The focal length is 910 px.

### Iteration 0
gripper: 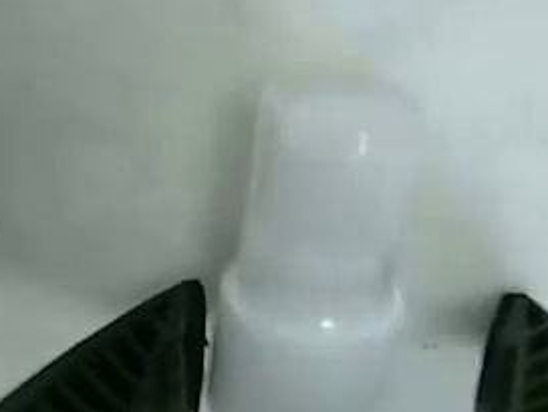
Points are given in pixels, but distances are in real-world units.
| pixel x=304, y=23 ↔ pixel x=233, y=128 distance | 1.8 cm |
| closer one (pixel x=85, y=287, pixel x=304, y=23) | pixel x=304, y=23 |

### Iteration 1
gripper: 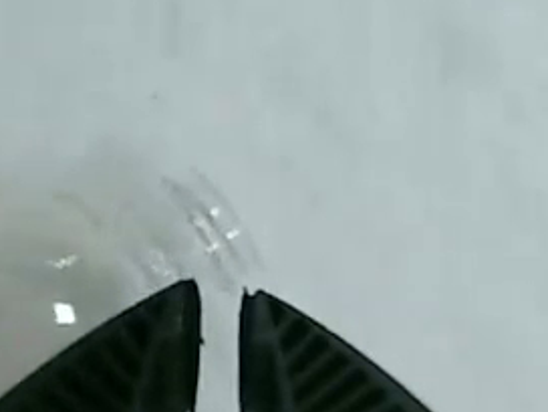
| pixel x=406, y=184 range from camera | 16.4 cm |
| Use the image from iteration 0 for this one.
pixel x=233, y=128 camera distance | 13.0 cm |
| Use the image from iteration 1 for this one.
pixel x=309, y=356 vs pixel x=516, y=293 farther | pixel x=516, y=293 |

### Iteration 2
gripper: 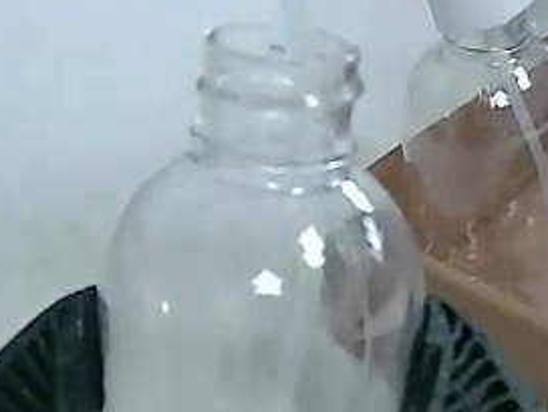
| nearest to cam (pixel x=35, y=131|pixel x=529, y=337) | pixel x=529, y=337 |

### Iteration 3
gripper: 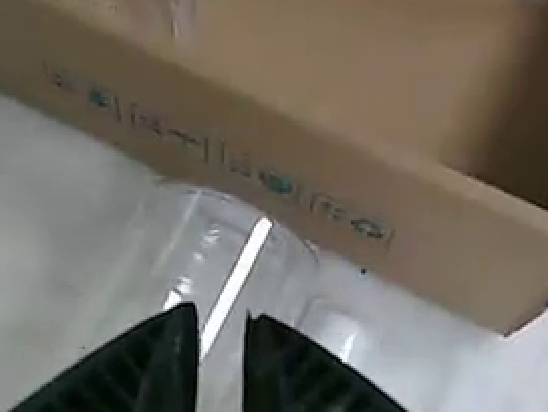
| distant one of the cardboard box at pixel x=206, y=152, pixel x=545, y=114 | pixel x=545, y=114 |
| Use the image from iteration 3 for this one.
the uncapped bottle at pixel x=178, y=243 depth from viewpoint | 22.0 cm |
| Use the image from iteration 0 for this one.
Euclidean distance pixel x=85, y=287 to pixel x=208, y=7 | 4.9 cm |
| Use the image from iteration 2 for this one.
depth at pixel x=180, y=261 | 12.2 cm |
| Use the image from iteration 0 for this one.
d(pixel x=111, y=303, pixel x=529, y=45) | 7.3 cm |
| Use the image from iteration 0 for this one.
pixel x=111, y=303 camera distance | 14.4 cm |
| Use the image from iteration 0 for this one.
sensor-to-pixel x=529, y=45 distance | 12.2 cm |
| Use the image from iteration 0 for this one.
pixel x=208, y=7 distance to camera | 12.2 cm |
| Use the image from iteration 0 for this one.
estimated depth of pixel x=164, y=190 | 13.4 cm |
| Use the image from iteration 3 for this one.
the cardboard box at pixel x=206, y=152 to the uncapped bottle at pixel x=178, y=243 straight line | 2.5 cm |
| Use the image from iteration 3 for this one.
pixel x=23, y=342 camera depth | 20.5 cm |
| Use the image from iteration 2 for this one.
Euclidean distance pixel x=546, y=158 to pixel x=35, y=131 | 24.8 cm |
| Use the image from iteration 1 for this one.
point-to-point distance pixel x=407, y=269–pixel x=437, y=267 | 0.5 cm |
